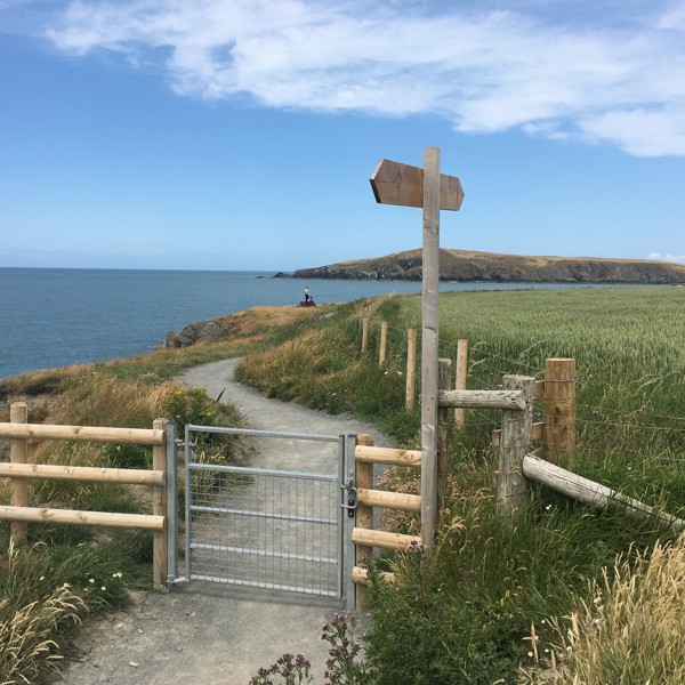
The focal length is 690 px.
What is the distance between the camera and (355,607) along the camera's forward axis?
18.6 feet

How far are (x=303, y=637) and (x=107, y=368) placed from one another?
15882mm

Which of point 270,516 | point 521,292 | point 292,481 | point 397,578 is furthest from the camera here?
point 521,292

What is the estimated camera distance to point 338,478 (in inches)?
225

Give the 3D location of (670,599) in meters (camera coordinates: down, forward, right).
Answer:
(1.39, 3.73, 1.77)

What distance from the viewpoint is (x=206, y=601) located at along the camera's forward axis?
589cm

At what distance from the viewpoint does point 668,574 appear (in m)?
3.90

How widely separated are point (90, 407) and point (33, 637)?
6854mm

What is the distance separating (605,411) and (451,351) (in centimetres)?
581

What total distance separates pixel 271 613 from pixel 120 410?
19.5 feet

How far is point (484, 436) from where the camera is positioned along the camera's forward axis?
8.87 m

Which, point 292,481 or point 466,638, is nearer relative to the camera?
point 466,638

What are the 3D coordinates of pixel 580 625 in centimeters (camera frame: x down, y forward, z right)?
(164, 400, 138)

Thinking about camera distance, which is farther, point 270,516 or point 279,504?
point 279,504

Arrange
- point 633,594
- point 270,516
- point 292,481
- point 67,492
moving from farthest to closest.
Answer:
point 292,481 → point 67,492 → point 270,516 → point 633,594

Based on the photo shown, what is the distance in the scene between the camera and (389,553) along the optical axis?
6207 millimetres

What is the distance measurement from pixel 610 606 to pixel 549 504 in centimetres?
156

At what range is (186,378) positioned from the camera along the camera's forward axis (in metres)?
19.5

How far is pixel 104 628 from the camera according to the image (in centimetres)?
535

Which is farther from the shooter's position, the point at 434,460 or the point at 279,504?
the point at 279,504

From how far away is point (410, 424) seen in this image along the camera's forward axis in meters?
11.5

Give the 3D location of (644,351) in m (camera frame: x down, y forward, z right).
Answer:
(0.13, 10.40, 4.55)

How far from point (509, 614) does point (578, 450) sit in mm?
2158
